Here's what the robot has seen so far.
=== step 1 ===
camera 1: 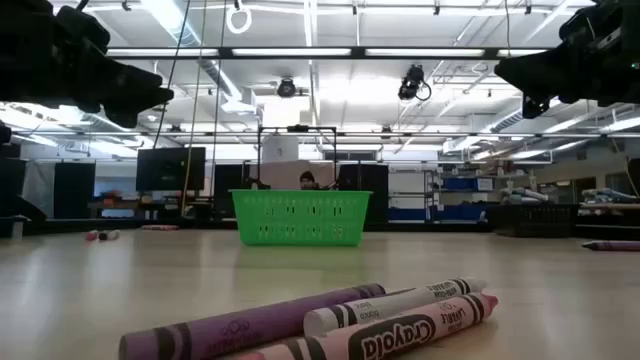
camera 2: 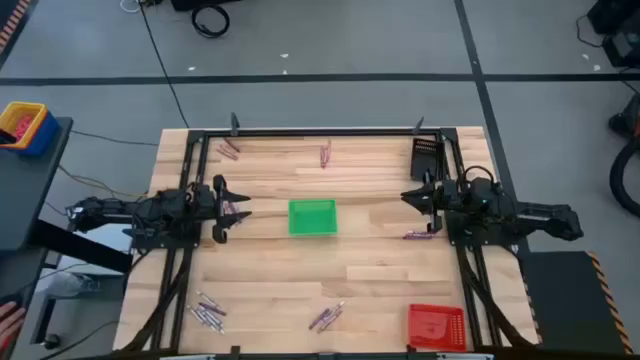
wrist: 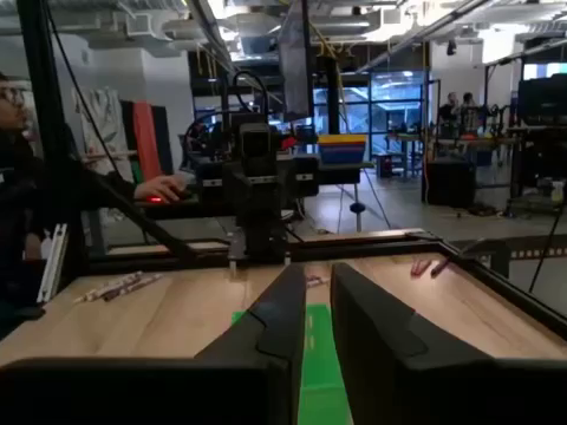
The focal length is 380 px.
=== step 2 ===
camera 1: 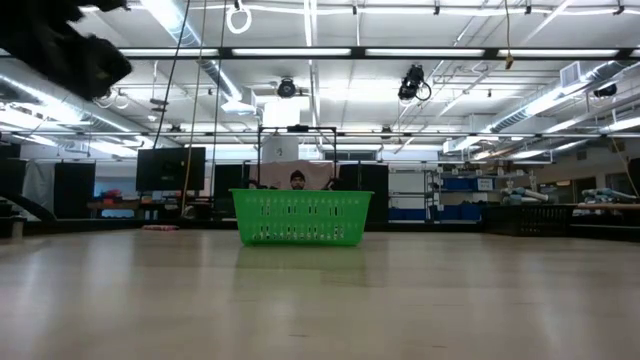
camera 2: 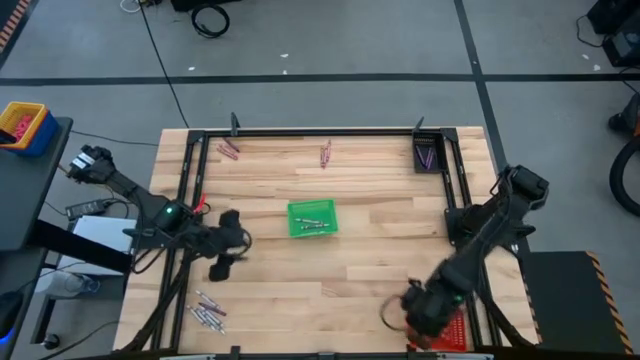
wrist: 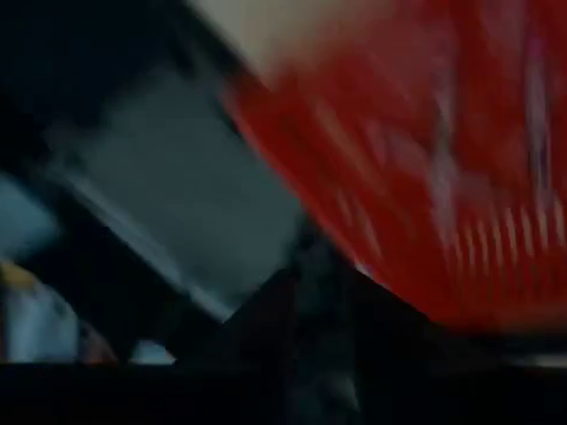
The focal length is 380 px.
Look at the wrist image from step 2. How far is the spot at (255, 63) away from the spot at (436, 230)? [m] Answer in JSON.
{"value_m": 0.12}
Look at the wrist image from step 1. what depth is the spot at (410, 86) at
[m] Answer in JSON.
{"value_m": 5.50}
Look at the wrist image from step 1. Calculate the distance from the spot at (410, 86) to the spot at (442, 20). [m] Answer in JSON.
{"value_m": 0.96}
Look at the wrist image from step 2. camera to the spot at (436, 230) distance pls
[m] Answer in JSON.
{"value_m": 0.19}
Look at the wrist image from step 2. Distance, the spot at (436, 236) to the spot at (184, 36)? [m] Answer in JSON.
{"value_m": 0.16}
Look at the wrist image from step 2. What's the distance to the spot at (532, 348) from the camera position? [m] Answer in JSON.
{"value_m": 0.19}
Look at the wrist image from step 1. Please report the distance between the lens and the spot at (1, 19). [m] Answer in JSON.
{"value_m": 4.20}
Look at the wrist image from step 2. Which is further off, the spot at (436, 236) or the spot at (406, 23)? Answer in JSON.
{"value": "spot at (436, 236)"}
